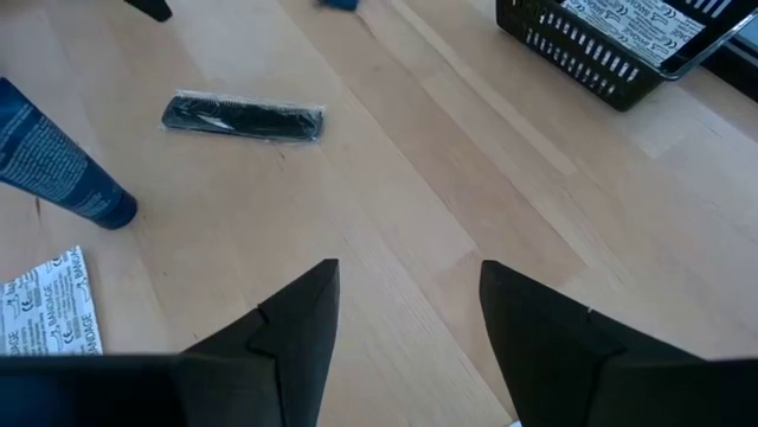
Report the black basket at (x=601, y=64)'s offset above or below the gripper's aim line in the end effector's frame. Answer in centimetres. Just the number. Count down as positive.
-5.8
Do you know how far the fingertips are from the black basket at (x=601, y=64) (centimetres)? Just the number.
24.3
